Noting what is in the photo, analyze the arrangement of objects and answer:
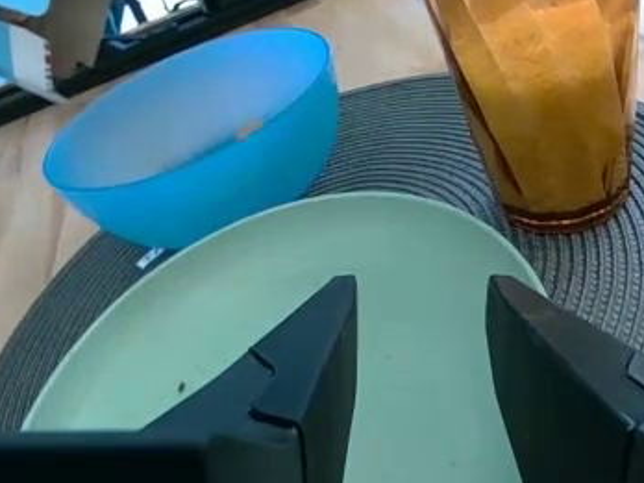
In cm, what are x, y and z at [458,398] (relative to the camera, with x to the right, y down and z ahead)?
(4.7, 5.4, 20.6)

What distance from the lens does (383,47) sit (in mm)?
480

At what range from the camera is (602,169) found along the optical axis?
0.757 ft

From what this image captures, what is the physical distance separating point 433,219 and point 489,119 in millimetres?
45

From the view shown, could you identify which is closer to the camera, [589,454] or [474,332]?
[589,454]

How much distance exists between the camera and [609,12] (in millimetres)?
191

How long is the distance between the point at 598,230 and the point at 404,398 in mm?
111

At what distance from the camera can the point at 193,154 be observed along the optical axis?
16.34 inches

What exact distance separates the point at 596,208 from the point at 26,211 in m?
0.395

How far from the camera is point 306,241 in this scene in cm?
27.7

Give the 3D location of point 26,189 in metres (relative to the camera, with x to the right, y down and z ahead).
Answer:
(-0.231, -0.041, 0.495)

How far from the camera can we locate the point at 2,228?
0.455m

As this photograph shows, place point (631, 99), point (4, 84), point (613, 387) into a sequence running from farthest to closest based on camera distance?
point (4, 84)
point (631, 99)
point (613, 387)

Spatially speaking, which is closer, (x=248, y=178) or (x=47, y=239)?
(x=248, y=178)

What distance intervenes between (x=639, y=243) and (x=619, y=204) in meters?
0.021

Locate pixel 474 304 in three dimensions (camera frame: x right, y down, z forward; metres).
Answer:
(0.059, 0.024, 0.230)

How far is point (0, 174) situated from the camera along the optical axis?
0.538 meters

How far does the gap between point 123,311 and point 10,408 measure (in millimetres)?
80

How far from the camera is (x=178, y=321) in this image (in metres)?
0.274

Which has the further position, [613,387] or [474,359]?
[474,359]

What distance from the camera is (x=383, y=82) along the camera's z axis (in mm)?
428

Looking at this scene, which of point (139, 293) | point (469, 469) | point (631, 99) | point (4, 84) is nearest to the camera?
point (469, 469)

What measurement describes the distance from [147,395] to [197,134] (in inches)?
8.27
